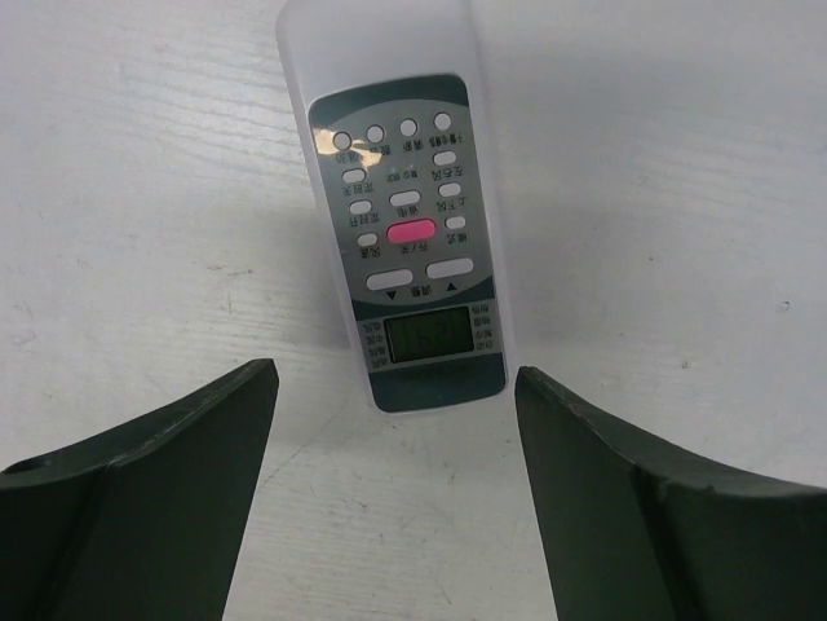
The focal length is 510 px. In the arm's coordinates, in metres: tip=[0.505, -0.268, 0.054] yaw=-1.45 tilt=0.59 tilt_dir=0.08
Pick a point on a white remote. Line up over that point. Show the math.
White remote: at (383, 74)
Spot straight below the gripper: (394, 351)
Gap right in the picture ≈ -0.003 m
Gap up in the picture ≈ 0.085 m
Picture right, in the arm's axes = (cos(yaw), sin(yaw)) = (cos(-1.45), sin(-1.45)) = (0.121, -0.993)
Picture up, in the arm's axes = (-sin(yaw), cos(yaw)) = (0.993, 0.121)
Move = gap right × picture right + gap up × picture up = -0.003 × (0.121, -0.993) + 0.085 × (0.993, 0.121) = (0.084, 0.013) m
Target = tip + move = (0.505, -0.268) + (0.084, 0.013) = (0.589, -0.255) m
Distance to move = √(0.084² + 0.013²) = 0.085 m
Lined up to begin with (within 0.02 m)? 0.085 ≥ 0.02, so no
